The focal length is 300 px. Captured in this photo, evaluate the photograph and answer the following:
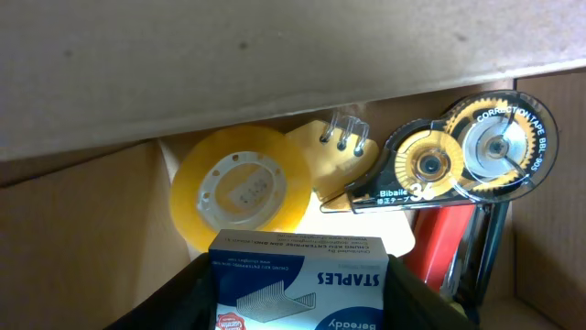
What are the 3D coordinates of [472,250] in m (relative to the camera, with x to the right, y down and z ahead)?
(0.098, 0.047, 0.163)

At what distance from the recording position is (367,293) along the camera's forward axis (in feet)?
0.266

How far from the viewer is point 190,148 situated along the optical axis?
0.138 m

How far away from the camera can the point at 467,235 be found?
0.158 meters

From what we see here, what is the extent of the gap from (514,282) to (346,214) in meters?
0.128

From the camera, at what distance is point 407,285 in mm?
72

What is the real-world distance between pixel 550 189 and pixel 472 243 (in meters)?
0.053

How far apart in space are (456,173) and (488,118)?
0.026 metres

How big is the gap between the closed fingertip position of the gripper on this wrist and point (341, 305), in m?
0.020

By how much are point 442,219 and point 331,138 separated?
0.230 feet

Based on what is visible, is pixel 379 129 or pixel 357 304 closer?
pixel 357 304

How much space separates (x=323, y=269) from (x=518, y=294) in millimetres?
176

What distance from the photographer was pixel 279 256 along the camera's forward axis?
8.1 cm

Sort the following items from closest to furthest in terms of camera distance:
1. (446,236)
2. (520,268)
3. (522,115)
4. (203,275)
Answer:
(203,275) < (522,115) < (446,236) < (520,268)

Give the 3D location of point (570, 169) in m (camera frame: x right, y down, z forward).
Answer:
(0.143, 0.002, 0.153)

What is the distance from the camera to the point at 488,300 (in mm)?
180

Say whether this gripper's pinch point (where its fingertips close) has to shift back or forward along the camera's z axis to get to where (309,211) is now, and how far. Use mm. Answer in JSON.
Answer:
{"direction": "forward", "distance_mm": 43}

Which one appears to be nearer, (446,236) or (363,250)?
(363,250)

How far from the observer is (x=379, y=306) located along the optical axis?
82 millimetres

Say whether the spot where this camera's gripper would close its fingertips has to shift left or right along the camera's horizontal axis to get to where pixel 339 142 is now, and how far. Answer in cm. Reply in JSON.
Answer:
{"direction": "right", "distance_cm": 2.1}

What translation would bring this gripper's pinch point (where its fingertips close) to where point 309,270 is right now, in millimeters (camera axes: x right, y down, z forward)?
(5, -5, -14)

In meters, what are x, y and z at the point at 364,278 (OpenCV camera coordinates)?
(0.019, 0.030, 0.080)

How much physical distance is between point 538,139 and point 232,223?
0.449ft

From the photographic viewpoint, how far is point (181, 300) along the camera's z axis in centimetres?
6.7

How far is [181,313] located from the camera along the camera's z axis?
6.7 centimetres

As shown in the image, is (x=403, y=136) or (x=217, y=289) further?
(x=403, y=136)

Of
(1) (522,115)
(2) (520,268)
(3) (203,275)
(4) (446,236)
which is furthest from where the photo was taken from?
(2) (520,268)
